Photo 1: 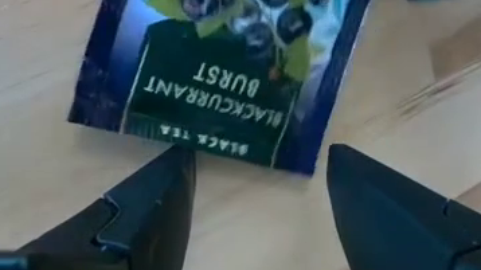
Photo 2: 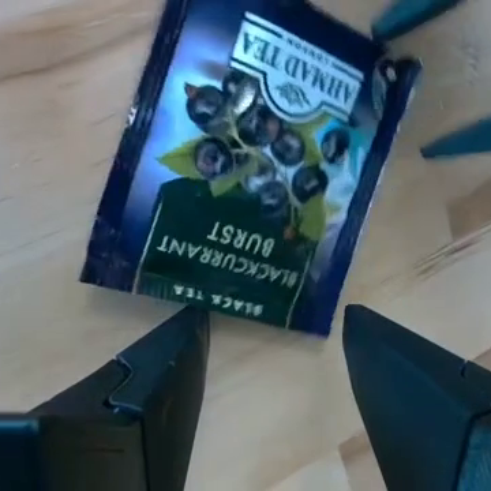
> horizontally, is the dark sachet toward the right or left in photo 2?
Left
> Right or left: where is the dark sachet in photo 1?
Left
